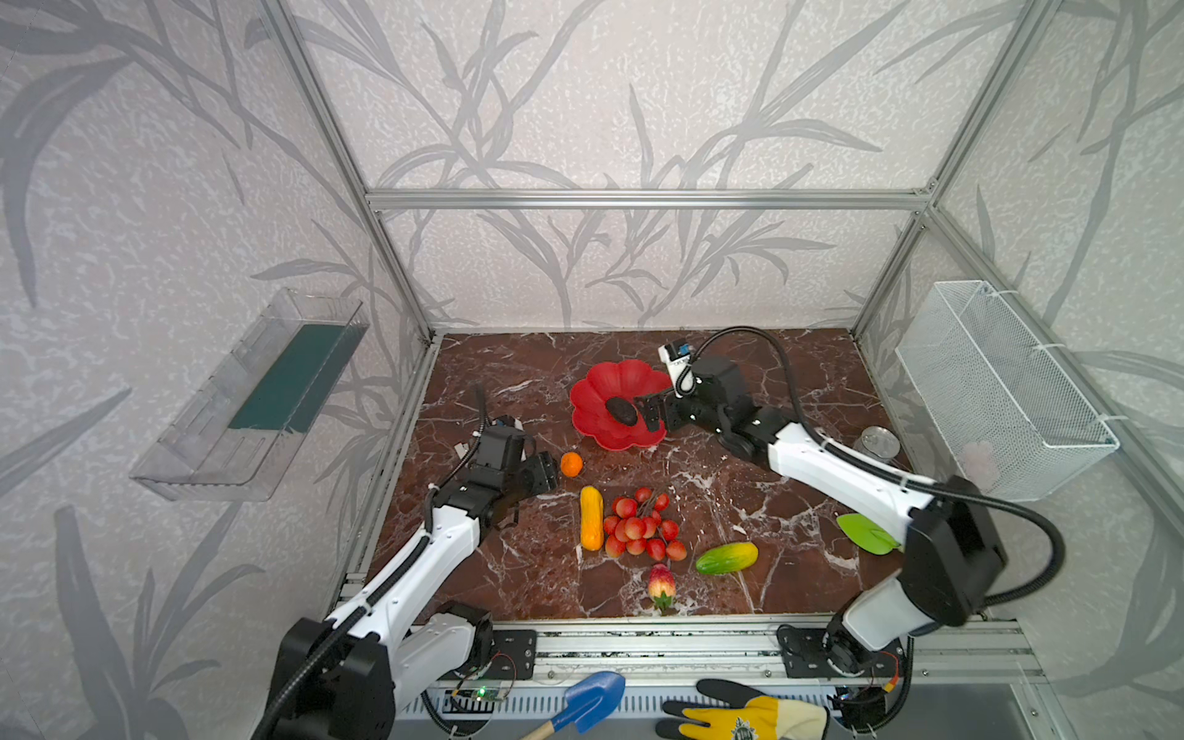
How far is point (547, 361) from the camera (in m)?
1.18
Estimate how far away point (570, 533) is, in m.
0.89
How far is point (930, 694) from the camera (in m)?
0.72
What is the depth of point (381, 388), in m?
1.07
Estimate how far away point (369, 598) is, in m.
0.45
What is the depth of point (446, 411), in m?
1.07
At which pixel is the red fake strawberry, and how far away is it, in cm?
(661, 586), 78.3 cm
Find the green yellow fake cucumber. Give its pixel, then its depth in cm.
(726, 557), 81.9 cm
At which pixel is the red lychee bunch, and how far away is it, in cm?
(637, 526), 81.1 cm
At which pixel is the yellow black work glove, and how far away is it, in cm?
(718, 699), 70.9 cm
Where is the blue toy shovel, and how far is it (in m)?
(591, 697), 0.716 m
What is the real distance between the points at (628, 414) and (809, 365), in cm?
51.5
